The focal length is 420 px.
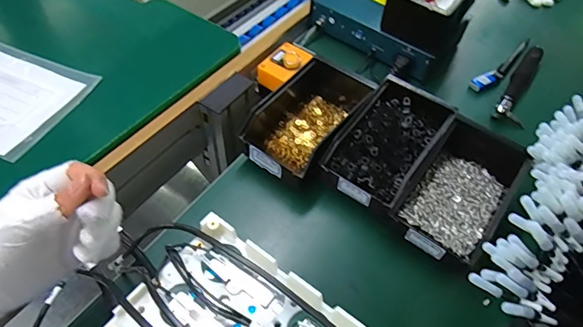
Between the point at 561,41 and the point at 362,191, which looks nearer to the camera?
the point at 362,191

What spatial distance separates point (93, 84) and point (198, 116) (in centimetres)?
14.5

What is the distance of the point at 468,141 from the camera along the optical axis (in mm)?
568

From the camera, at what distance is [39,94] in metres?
0.574

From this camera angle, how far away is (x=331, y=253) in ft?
1.691

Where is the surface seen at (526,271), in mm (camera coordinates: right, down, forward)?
(220, 101, 393)

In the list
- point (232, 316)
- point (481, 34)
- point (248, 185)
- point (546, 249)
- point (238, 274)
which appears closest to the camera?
point (232, 316)

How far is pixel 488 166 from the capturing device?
0.555m

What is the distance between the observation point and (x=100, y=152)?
0.521 meters

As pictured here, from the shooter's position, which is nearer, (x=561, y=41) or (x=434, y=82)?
(x=434, y=82)

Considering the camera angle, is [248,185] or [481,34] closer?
[248,185]

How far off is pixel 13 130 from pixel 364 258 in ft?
1.517

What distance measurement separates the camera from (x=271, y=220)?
539 mm

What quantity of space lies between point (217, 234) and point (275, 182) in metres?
0.206

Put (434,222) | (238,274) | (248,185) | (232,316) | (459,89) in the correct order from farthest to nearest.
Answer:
(459,89) → (248,185) → (434,222) → (238,274) → (232,316)

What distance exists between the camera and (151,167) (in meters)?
0.586

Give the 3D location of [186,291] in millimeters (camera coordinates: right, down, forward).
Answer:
(-79, 97, 317)

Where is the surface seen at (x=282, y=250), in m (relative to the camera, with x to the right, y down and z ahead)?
(-0.011, 0.110, 0.530)

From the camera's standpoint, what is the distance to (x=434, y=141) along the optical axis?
0.513 meters

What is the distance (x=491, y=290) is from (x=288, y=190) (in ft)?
0.842

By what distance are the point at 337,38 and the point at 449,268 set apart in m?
0.430

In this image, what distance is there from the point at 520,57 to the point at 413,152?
376mm

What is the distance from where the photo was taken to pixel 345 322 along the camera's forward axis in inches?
11.94
